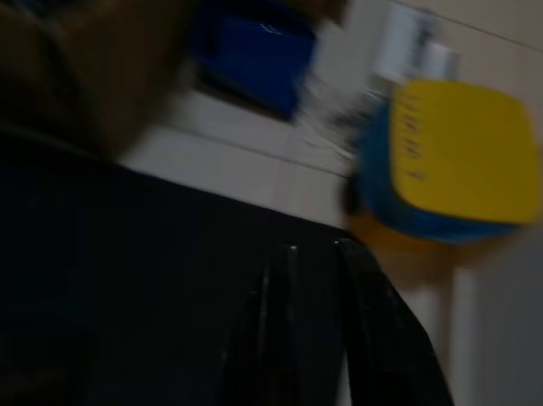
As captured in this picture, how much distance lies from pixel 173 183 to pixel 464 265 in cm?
64.6

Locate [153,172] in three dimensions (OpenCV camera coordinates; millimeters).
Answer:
(-259, -67, 862)

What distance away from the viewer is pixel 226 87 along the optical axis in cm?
94.7

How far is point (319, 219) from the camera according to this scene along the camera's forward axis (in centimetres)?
85.0

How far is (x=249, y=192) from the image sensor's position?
2.827 ft

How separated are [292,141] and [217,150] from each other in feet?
0.584

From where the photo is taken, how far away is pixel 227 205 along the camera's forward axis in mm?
846

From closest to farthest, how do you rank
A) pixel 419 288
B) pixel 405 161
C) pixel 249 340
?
1. pixel 249 340
2. pixel 405 161
3. pixel 419 288

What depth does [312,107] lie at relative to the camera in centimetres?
96.6

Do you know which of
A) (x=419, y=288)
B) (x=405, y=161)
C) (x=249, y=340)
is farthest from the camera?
(x=419, y=288)

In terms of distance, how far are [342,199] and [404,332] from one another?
0.830 metres

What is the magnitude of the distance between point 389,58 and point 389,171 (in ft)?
1.653

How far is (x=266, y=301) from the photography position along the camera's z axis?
81 millimetres

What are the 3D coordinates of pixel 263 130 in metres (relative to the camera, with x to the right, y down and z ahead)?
(-0.019, -0.174, 0.924)

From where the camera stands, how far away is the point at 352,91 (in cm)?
99.6

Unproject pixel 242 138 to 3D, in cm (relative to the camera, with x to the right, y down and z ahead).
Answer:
(-6.8, -15.3, 91.1)

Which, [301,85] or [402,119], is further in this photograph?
[301,85]

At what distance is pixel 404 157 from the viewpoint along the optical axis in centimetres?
63.9

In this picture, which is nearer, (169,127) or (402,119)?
(402,119)

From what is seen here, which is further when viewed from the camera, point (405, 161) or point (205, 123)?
point (205, 123)

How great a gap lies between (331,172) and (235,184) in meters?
0.226

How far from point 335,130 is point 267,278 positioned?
35.25 inches

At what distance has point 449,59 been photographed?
1.039 meters
